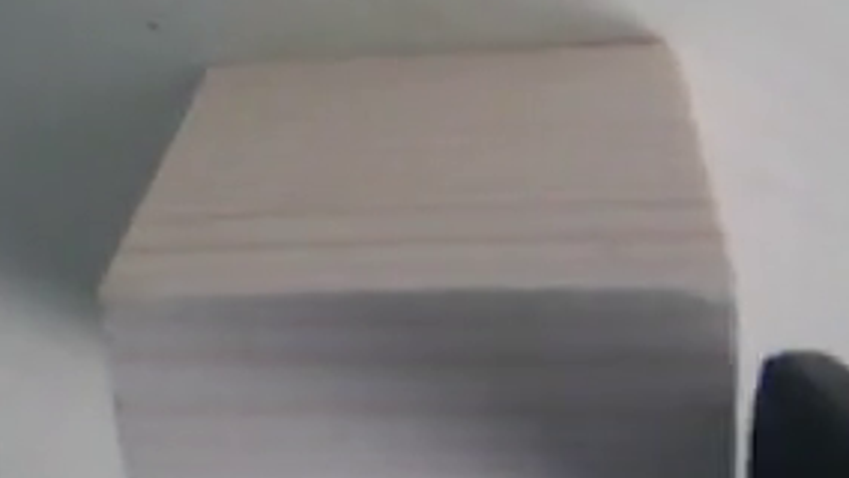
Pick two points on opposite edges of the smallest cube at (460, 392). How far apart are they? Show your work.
True size ≈ 4.6 cm
Edges: (115, 392), (733, 392)
Size in the image = 733 − 115 = 618 px
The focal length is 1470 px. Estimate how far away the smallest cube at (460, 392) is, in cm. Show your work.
Depth = focal length × true size / size in the image = 1470 × 4.6 / 618 = 10.9 cm
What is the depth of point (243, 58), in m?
0.158
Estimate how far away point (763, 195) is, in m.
0.160
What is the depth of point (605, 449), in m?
0.111
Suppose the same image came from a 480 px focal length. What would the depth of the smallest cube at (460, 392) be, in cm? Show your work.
Depth = focal length × true size / size in the image = 480 × 4.6 / 618 = 3.6 cm
